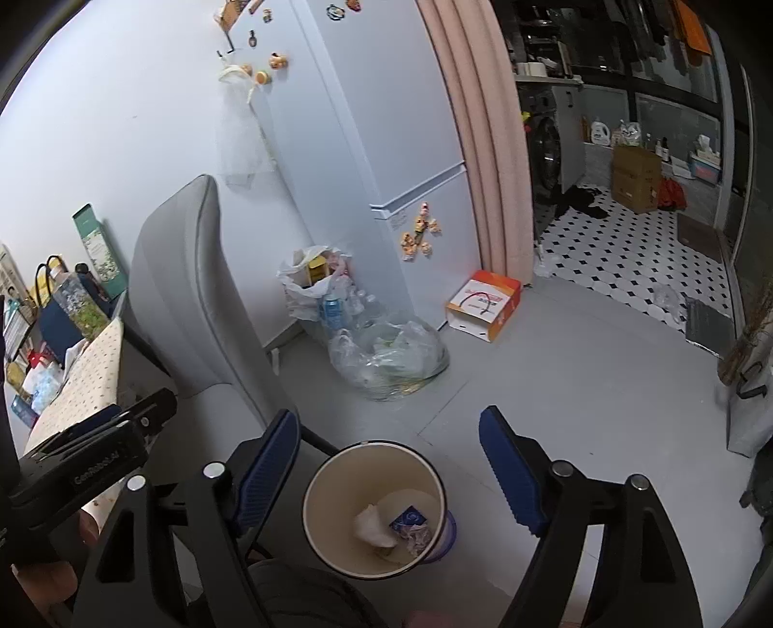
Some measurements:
Is the orange box more than 500 mm wide, edge to edge? Answer yes or no. no
What's the distance from my viewpoint to the fridge (mm)? Leave out the unit. 612
